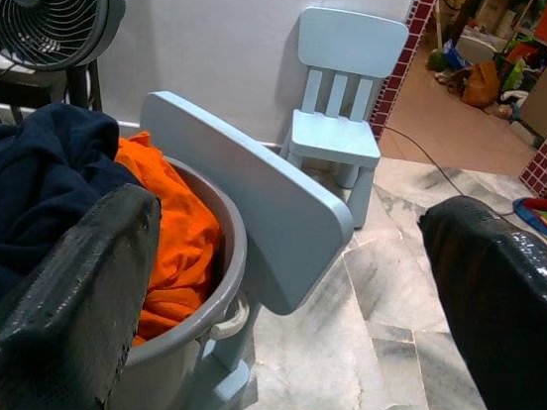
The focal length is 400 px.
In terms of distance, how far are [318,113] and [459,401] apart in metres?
1.017

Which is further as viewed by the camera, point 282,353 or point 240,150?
point 282,353

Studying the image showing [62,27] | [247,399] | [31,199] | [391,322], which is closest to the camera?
[31,199]

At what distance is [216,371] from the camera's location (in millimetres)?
681

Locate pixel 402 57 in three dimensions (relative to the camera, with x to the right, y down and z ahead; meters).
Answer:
(0.472, -0.539, 1.489)

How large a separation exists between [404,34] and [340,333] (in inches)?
39.59

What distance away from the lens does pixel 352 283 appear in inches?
50.63

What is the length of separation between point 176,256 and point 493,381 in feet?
1.283

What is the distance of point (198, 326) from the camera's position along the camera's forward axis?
365 millimetres

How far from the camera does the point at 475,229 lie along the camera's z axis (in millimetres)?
83

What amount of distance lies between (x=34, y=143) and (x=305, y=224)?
28.3 centimetres

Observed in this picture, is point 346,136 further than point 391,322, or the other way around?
point 346,136

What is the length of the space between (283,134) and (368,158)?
44.7 cm

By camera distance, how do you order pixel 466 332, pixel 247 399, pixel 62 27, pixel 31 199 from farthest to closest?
pixel 247 399, pixel 62 27, pixel 31 199, pixel 466 332

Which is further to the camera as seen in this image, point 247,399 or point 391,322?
point 391,322

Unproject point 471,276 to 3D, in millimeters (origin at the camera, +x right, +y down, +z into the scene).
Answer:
(39, 14, 82)

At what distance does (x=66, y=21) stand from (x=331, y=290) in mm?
969

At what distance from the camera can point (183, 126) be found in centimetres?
55.7

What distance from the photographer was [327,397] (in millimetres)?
985

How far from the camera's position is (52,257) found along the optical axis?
0.220ft

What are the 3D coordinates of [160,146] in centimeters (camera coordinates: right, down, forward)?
(-17.0, -8.8, 59.9)

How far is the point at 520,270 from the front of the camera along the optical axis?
7.0cm

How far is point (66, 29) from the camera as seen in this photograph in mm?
708
